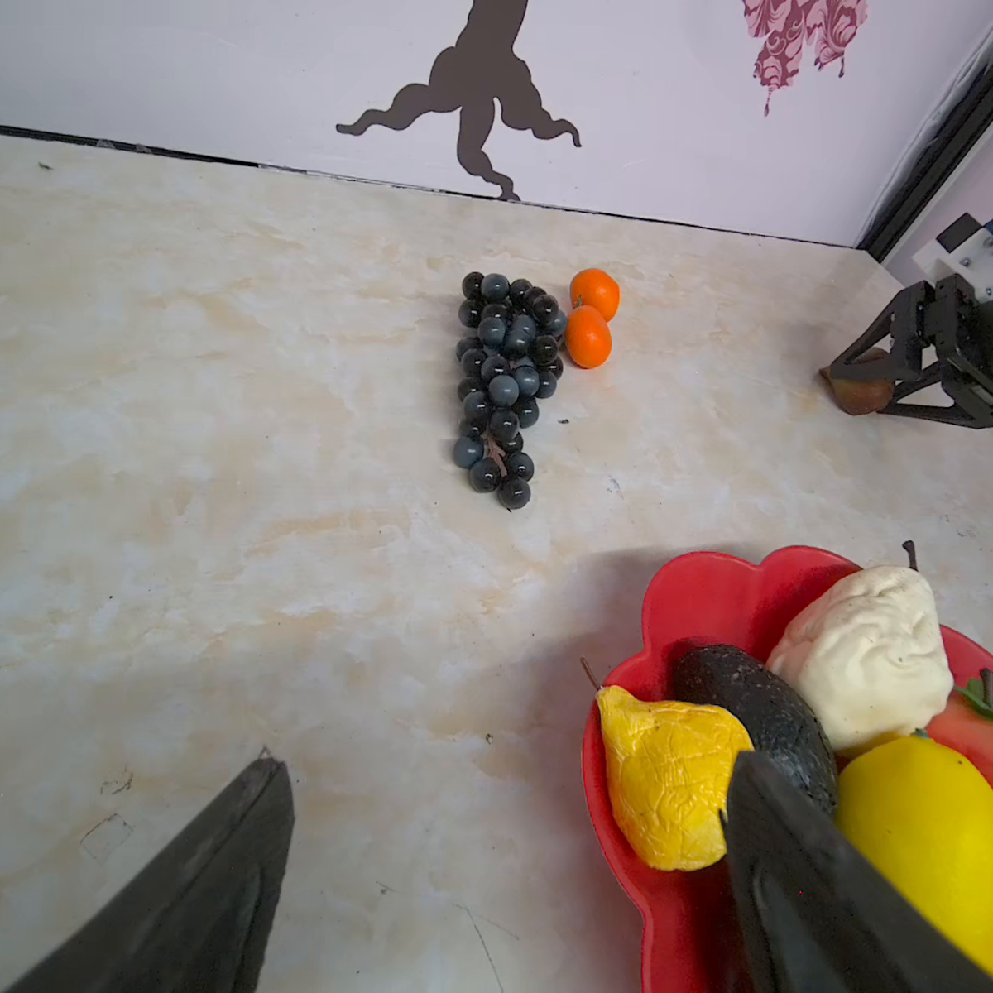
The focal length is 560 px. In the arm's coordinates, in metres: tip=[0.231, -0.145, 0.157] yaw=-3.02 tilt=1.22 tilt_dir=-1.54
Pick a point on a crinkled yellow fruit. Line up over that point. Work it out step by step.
Crinkled yellow fruit: pixel (672, 742)
Going straight down, the gripper lands at: (402, 911)
Offset right in the image ≈ 0.081 m
Offset up in the image ≈ 0.039 m
Image right, in the arm's axes = (cos(yaw), sin(yaw)) = (cos(-3.02), sin(-3.02)) = (-0.993, -0.121)
Image up, in the arm's axes = (-sin(yaw), cos(yaw)) = (0.121, -0.993)
Move = offset right × image right + offset up × image up = 0.081 × (-0.993, -0.121) + 0.039 × (0.121, -0.993) = (-0.076, -0.049) m
Target = tip + move = (0.231, -0.145) + (-0.076, -0.049) = (0.155, -0.194) m
Length of the move = √((-0.076)² + (-0.049)²) = 0.090 m
Already lined up (within 0.02 m)? 0.090 ≥ 0.02, so no
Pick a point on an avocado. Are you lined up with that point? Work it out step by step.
Avocado: pixel (717, 673)
Going straight down, the gripper lands at: (402, 911)
Offset right in the image ≈ 0.123 m
Offset up in the image ≈ 0.078 m
Image right, in the arm's axes = (cos(yaw), sin(yaw)) = (cos(-3.02), sin(-3.02)) = (-0.993, -0.121)
Image up, in the arm's axes = (-sin(yaw), cos(yaw)) = (0.121, -0.993)
Move = offset right × image right + offset up × image up = 0.123 × (-0.993, -0.121) + 0.078 × (0.121, -0.993) = (-0.113, -0.092) m
Target = tip + move = (0.231, -0.145) + (-0.113, -0.092) = (0.118, -0.237) m
Length of the move = √((-0.113)² + (-0.092)²) = 0.146 m
Lined up (within 0.02 m)? 0.146 ≥ 0.02, so no
